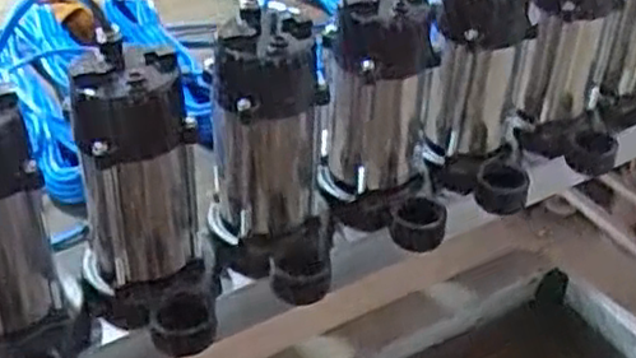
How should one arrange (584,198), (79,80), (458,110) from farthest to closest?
(584,198), (458,110), (79,80)

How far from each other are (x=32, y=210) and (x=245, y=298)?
23.6 centimetres

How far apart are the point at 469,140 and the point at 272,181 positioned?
9.50 inches

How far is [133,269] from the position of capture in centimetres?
81.1

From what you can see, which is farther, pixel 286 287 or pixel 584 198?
pixel 584 198

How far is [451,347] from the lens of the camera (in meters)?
0.90

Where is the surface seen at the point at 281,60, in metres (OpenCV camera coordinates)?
(-0.031, -0.101, 0.751)

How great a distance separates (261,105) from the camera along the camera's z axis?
767 millimetres

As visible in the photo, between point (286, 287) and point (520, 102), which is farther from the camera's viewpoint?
point (520, 102)

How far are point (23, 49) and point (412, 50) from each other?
21.76 inches

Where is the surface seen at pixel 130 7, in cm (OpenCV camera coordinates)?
(-26.1, -24.0, 124.4)

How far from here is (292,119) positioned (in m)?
0.78

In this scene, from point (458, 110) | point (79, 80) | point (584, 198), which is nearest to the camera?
point (79, 80)

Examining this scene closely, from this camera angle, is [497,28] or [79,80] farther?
[497,28]

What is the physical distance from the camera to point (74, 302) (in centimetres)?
78.9

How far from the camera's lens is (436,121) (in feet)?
3.10

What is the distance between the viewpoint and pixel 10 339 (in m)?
0.75

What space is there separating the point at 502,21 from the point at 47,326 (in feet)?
1.68

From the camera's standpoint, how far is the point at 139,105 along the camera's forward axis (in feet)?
2.34

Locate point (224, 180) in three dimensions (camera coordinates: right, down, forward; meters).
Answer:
(-0.091, 0.001, 0.871)

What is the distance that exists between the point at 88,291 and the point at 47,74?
39.8 cm

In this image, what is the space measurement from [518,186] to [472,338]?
167mm

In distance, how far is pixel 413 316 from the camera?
2.752 ft
